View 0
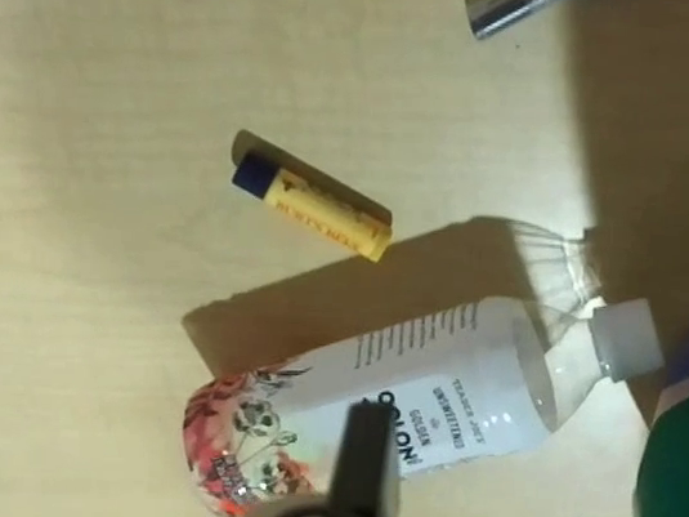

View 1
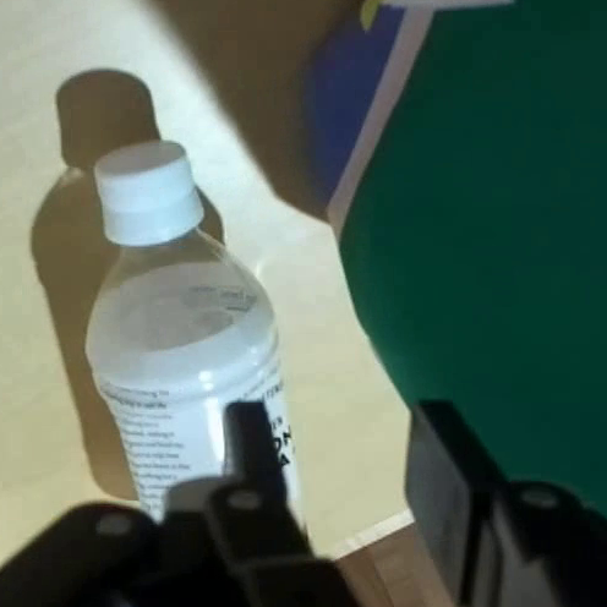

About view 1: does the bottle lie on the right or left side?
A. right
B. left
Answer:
B
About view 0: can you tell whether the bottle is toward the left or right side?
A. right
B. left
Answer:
A
